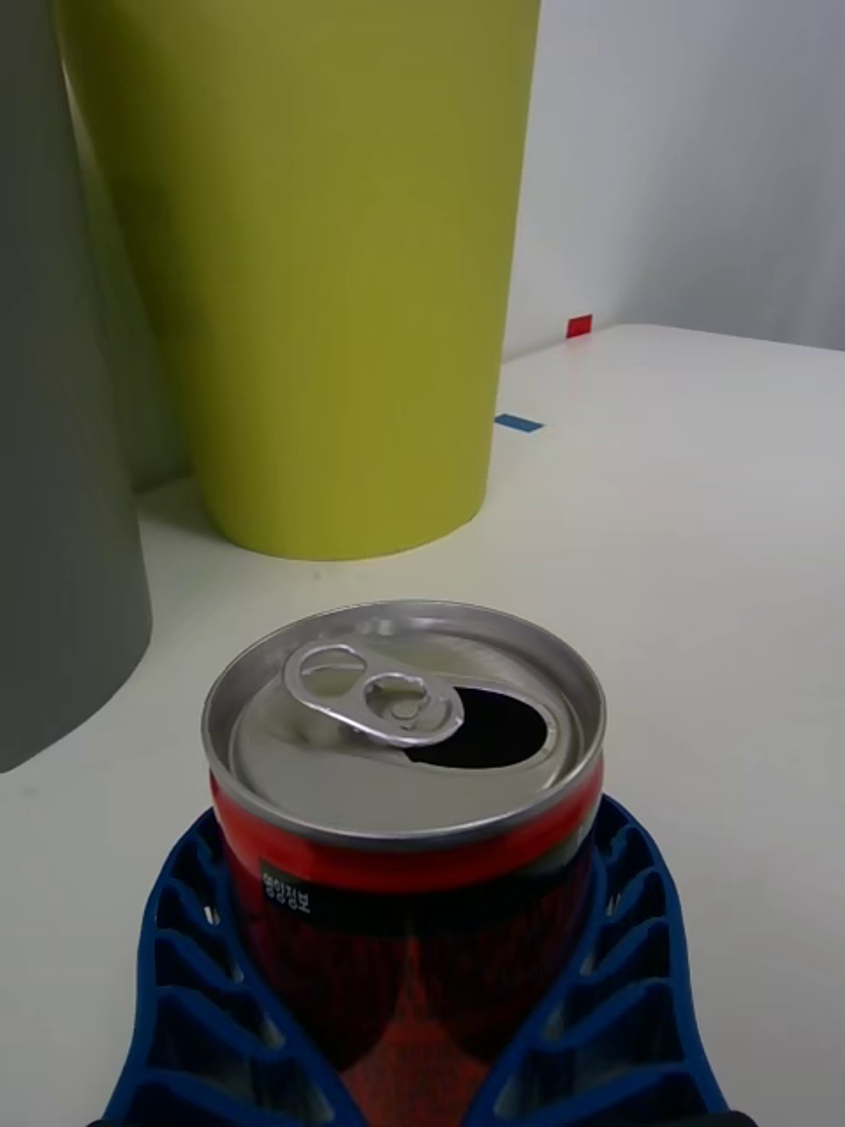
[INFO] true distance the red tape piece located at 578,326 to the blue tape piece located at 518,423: 9.7 in
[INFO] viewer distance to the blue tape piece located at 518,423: 18.8 in
